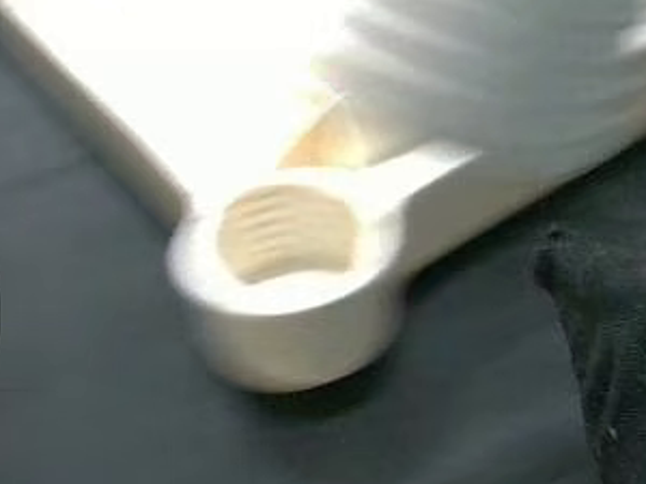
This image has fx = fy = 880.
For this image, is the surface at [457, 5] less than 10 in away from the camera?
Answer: Yes
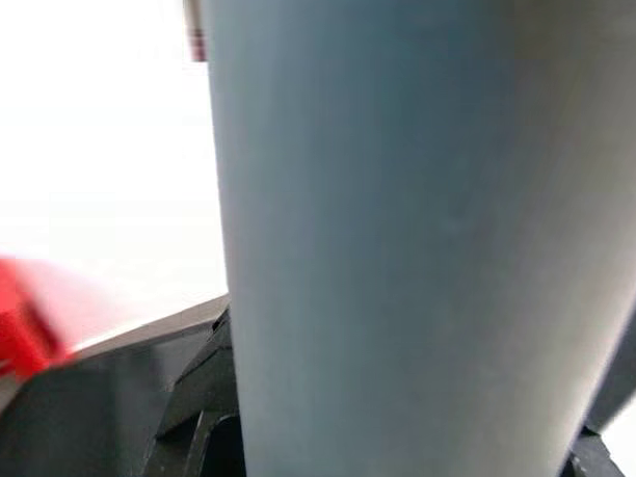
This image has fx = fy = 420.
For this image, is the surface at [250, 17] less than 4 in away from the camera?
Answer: Yes
